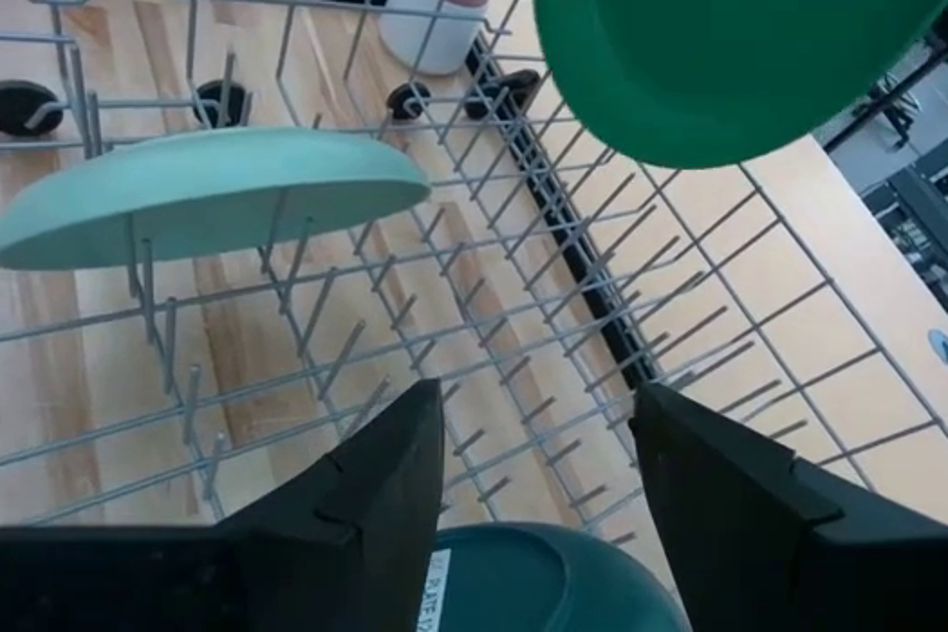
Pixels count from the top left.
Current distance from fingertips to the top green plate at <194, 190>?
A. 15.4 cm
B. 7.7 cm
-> A
